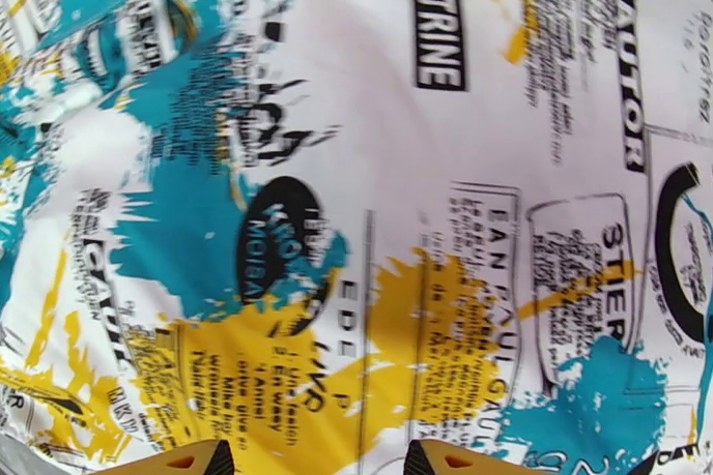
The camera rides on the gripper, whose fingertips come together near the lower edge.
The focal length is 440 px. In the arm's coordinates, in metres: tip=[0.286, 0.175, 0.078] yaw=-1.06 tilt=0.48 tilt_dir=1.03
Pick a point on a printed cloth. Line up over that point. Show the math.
Printed cloth: pixel (326, 214)
Going straight down, the gripper lands at: (365, 376)
Offset right in the picture ≈ -0.014 m
Offset up in the picture ≈ 0.055 m
Picture right, in the arm's axes = (cos(yaw), sin(yaw)) = (cos(-1.06), sin(-1.06)) = (0.489, -0.872)
Picture up, in the arm's axes = (-sin(yaw), cos(yaw)) = (0.872, 0.489)
Move = offset right × picture right + offset up × picture up = -0.014 × (0.489, -0.872) + 0.055 × (0.872, 0.489) = (0.041, 0.039) m
New position = tip + move = (0.286, 0.175) + (0.041, 0.039) = (0.327, 0.214) m
Length of the move = √(0.041² + 0.039²) = 0.057 m
Lined up before moving (within 0.02 m)? 0.057 ≥ 0.02, so no
